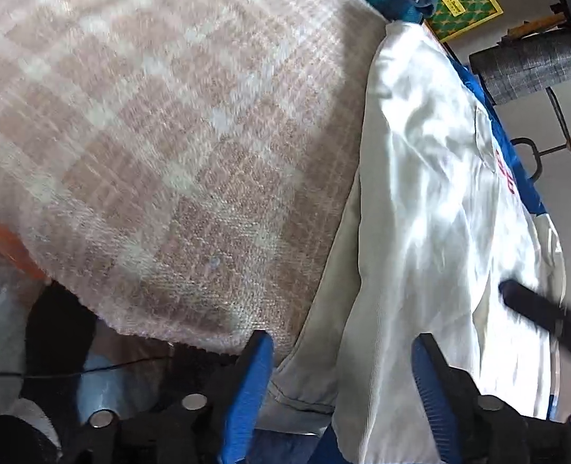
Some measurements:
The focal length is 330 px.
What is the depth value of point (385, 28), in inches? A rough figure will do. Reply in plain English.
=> The distance between the lens and point (385, 28) is 13 inches.
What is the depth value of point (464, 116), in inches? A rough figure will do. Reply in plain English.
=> The distance between the lens and point (464, 116) is 13 inches.
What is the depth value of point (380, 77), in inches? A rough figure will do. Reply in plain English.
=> The distance between the lens and point (380, 77) is 10 inches.
